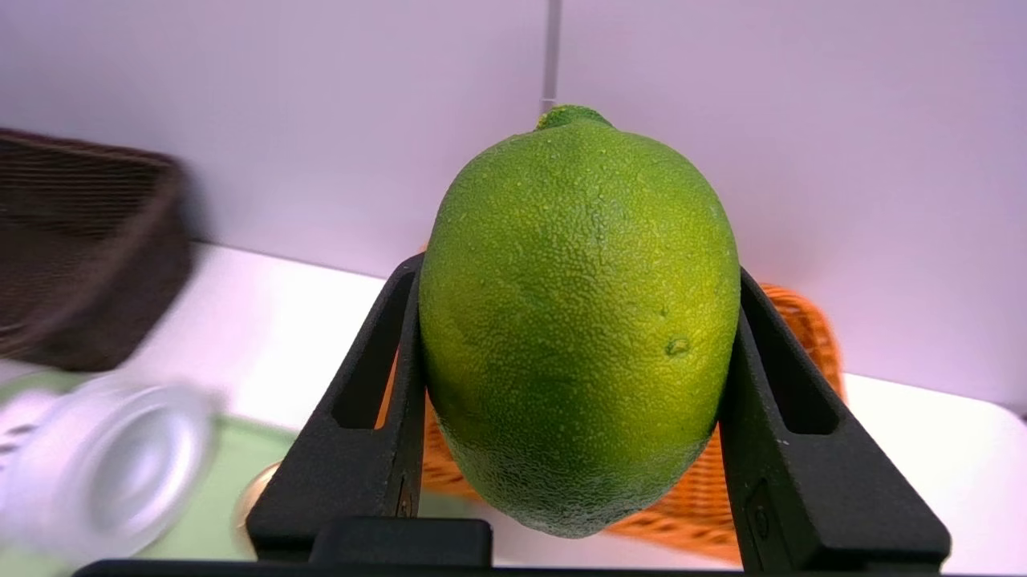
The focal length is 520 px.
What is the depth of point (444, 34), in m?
0.299
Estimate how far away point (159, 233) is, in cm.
42.9
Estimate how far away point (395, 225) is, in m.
0.437
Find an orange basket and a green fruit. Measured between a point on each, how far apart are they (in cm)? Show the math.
Orange basket: at (696, 498), depth ≈ 35.7 cm
Green fruit: at (582, 283), depth ≈ 8.6 cm
Offset in the image plane ≈ 18.0 cm
Depth offset = 35.7 − 8.6 = 27.1 cm
Total distance = √(offset in the image plane² + depth offset²) = √(18.0² + 27.1²) = 32.5 cm
